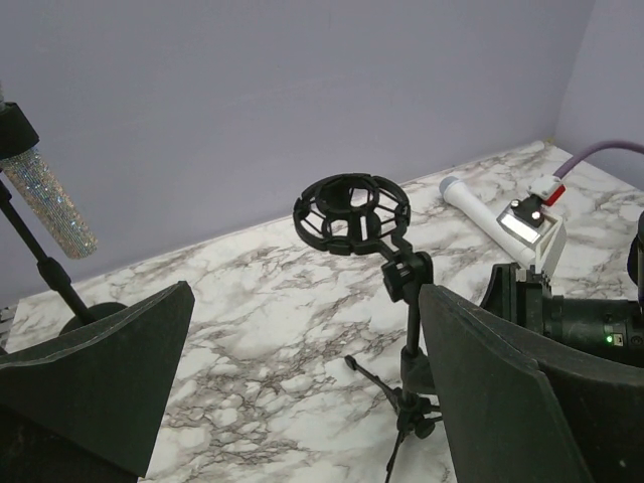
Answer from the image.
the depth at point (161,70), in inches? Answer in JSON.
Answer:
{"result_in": 21.5}
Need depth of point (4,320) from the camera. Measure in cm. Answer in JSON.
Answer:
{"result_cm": 63.5}
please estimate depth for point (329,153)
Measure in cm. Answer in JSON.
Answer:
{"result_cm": 72.4}
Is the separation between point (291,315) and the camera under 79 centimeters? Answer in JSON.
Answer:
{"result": true}
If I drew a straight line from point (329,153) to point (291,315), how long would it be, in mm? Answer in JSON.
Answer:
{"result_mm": 313}
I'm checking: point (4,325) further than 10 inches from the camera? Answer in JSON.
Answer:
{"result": true}
